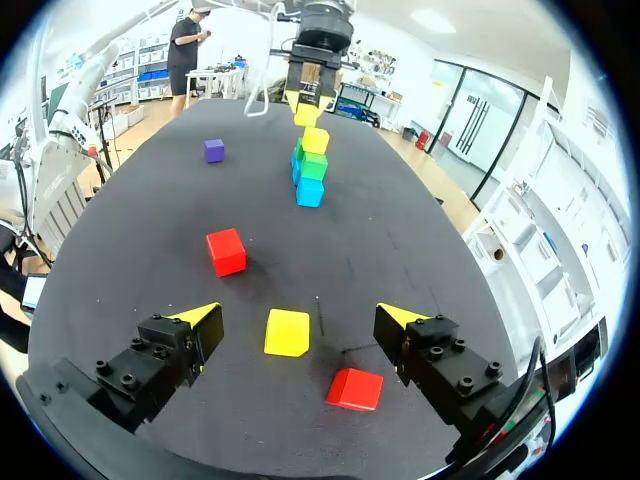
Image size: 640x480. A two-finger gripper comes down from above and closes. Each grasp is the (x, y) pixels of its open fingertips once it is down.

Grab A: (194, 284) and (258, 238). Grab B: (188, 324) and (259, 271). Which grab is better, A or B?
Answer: A

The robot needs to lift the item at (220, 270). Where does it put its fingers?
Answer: [[202, 266], [250, 251]]

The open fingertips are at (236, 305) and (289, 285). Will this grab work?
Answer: No

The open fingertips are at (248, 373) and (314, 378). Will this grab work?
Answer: No

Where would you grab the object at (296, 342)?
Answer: [[253, 333], [314, 340]]

